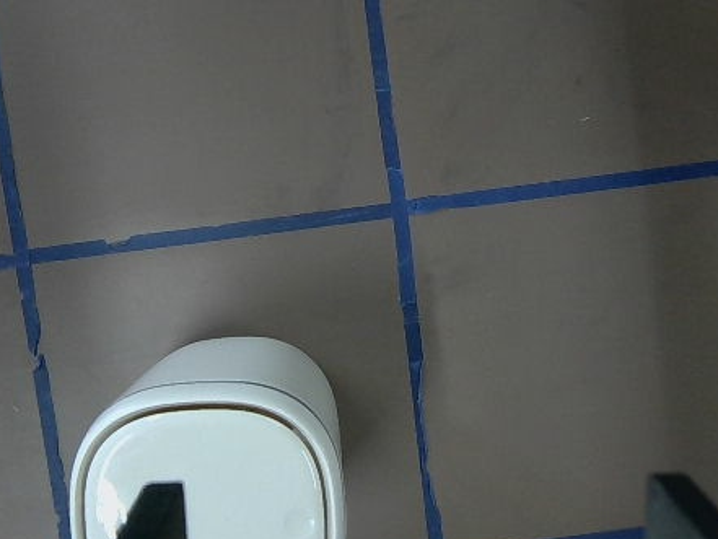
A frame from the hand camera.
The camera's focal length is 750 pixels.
> camera to the spot at (305, 368) distance pls
In millimeters, please. Roughly is fine. Number only.
446
> Please tell me the depth of the spot at (635, 303) as seen from the camera. In millimeters, please. Roughly is fine. Number only.
493
> how far away is the spot at (191, 145) from the camera in this shot
In millimeters, please. Roughly is fine. Number only.
471
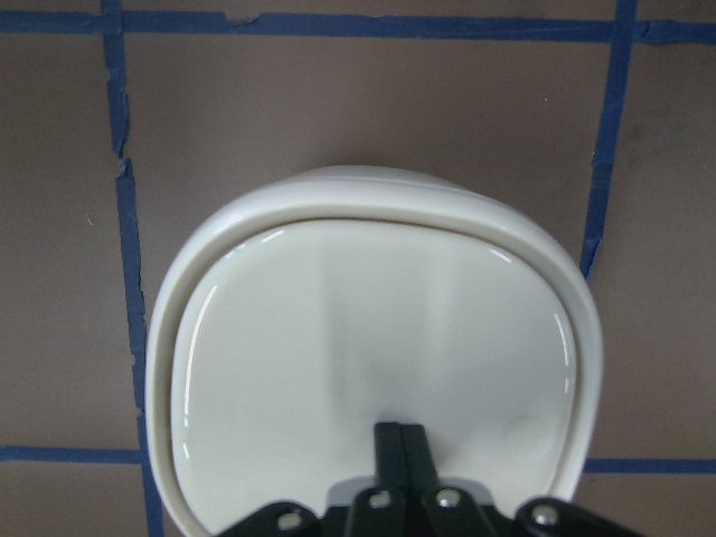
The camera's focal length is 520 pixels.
> camera to the spot at (555, 411) distance pls
In millimeters, please. Roughly is fine. Number only.
148
> Please tell me the depth of the spot at (58, 295) as seen from the camera. In millimeters, please. Roughly is fine. Number only.
281
> how far away is the spot at (74, 49) from the camera in this shot
In millimeters, please. Roughly is fine. Number only.
246
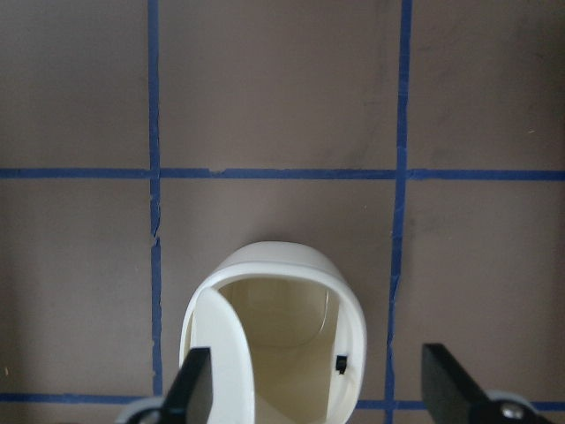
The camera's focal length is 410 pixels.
> camera to the spot at (283, 335) distance pls
In millimeters, please. Roughly is fine. Number only.
414
> Please tell me the depth of the spot at (24, 108) as seen from the camera. In millimeters, please. Roughly is fine. Number only.
398
> how far away is the spot at (64, 341) from the camera in this shot
In millimeters, please. Roughly is fine. Number only.
427
